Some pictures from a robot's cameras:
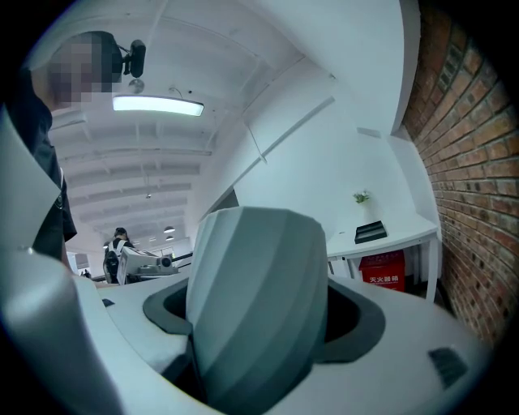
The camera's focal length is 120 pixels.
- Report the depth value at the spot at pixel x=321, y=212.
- That's 1.33 m.
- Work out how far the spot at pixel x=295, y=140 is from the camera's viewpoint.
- Estimated at 1.41 m.
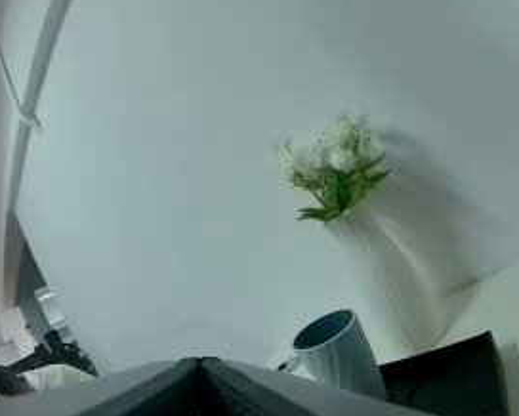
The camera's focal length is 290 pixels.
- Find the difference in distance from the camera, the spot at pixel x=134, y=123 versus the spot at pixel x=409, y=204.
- Around 0.28 m deeper.
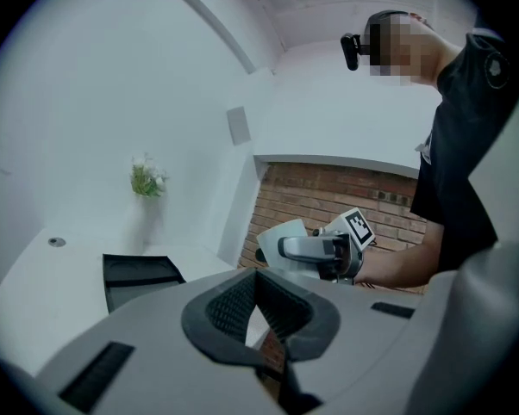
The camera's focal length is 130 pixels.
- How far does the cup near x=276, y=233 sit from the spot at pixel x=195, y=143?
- Best guess: 0.67 m.
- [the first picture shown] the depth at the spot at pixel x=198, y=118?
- Close to 1.97 m.
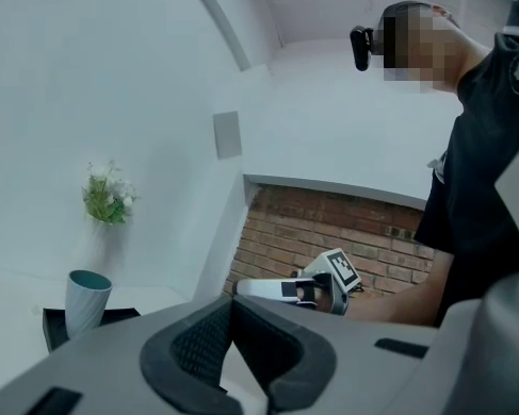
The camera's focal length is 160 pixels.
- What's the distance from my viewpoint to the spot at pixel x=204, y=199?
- Looks like 0.74 m.
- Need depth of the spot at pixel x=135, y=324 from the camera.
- Roughly 0.05 m.
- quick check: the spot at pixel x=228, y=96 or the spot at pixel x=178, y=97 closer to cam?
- The spot at pixel x=178, y=97 is the nearer one.
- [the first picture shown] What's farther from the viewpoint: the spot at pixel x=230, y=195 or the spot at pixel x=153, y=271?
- I'd go with the spot at pixel x=230, y=195.
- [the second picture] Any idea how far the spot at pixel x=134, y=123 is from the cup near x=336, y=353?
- About 0.76 m.
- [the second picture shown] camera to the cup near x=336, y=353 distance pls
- Roughly 0.27 m from the viewpoint.
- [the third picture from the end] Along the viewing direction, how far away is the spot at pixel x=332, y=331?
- It's about 0.34 m away.
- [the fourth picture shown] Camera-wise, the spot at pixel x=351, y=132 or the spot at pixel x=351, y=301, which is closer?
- the spot at pixel x=351, y=301
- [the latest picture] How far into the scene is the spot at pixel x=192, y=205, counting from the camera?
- Looks like 0.70 m.
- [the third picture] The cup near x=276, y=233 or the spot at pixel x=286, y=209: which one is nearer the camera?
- The cup near x=276, y=233 is closer.
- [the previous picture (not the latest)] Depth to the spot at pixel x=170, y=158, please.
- 0.52 m, roughly.
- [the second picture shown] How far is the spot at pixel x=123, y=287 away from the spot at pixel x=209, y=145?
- Estimated: 0.72 m.
